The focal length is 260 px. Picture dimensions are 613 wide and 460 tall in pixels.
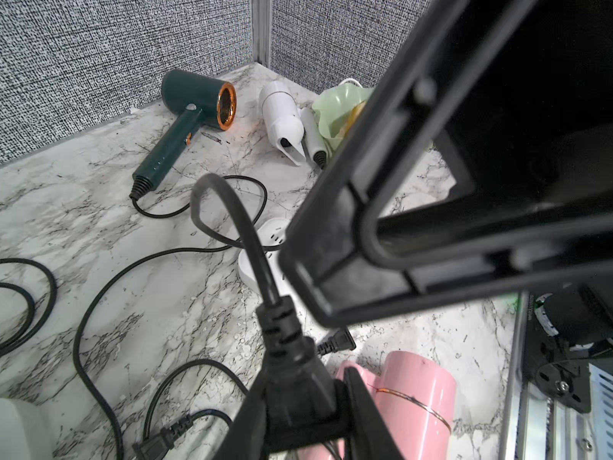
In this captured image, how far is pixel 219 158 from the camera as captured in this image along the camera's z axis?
1.421 feet

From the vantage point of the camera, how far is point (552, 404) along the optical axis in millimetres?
294

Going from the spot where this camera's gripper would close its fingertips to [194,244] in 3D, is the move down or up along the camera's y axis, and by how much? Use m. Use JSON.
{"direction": "up", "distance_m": 0.033}

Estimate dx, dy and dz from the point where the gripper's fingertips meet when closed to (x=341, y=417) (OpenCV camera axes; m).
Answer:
(0.011, -0.004, -0.024)

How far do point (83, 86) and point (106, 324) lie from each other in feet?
1.297

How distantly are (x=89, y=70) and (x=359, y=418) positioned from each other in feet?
1.970

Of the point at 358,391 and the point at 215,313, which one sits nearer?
the point at 358,391

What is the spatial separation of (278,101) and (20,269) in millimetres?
406

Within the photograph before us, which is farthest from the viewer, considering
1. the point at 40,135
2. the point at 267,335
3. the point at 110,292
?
the point at 40,135

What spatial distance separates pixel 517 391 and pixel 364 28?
638mm

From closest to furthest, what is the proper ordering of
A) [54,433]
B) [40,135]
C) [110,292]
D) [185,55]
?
[54,433] → [110,292] → [40,135] → [185,55]

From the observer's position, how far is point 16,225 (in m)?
0.307

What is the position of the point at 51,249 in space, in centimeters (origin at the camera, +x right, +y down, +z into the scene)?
(-30.4, 2.2, 29.8)

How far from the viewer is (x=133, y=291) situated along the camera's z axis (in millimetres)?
287

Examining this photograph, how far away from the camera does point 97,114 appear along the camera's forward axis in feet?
1.502

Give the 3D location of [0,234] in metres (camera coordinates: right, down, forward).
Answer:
(-0.364, 0.005, 0.298)

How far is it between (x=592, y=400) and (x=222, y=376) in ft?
1.378

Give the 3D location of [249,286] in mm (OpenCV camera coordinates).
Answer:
(-68, 64, 307)

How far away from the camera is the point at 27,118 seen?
0.389 metres

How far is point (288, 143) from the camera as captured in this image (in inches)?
17.43

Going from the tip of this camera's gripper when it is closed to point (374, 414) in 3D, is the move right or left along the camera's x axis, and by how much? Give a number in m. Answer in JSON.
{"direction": "right", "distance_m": 0.019}

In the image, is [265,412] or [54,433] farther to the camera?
[54,433]

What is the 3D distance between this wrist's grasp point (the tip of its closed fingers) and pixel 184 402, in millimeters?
210

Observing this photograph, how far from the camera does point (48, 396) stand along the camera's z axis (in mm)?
224

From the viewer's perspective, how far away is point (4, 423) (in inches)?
7.45

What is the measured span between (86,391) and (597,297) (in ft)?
1.758

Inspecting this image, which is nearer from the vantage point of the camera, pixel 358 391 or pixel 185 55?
pixel 358 391
